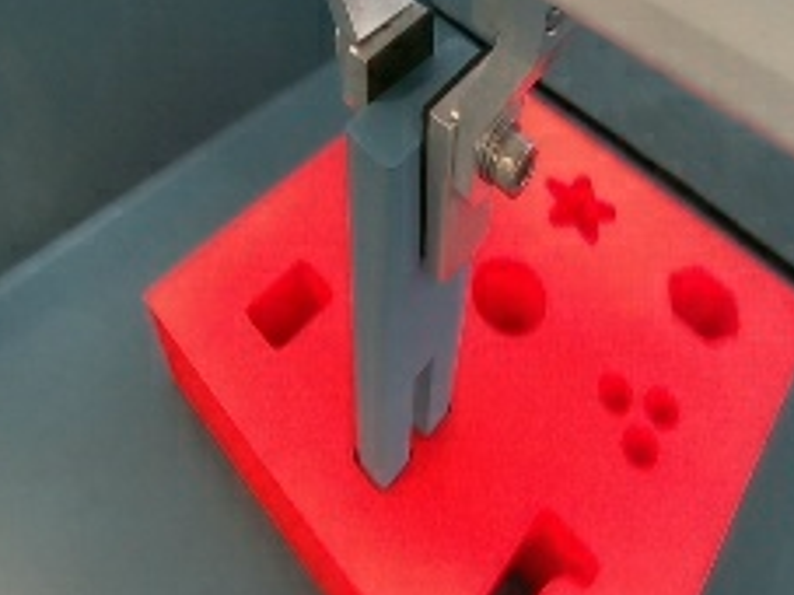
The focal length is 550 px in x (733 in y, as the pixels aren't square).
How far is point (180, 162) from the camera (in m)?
0.356
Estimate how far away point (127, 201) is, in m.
0.337
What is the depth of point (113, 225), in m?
0.326
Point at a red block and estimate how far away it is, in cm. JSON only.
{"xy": [596, 407], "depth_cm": 22.5}
